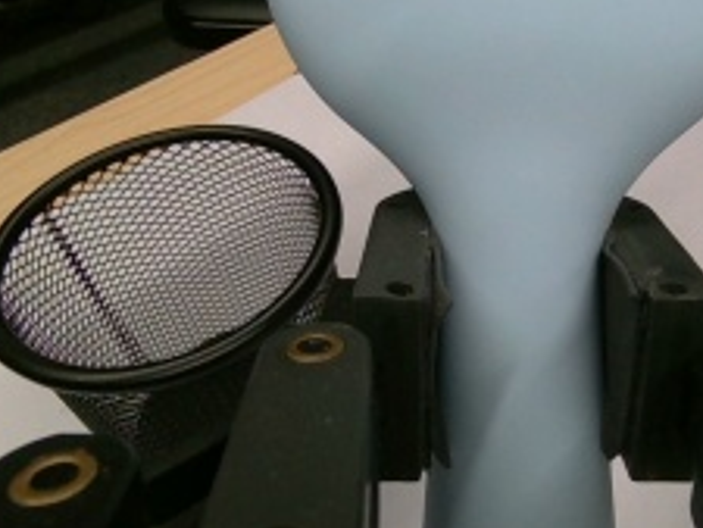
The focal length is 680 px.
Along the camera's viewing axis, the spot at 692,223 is 11.2 in out.
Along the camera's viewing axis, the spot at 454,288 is 3.6 in out.
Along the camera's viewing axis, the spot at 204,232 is 9.1 in out.
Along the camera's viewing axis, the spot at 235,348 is 6.1 in out.
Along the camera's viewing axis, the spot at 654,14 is 2.7 in out.
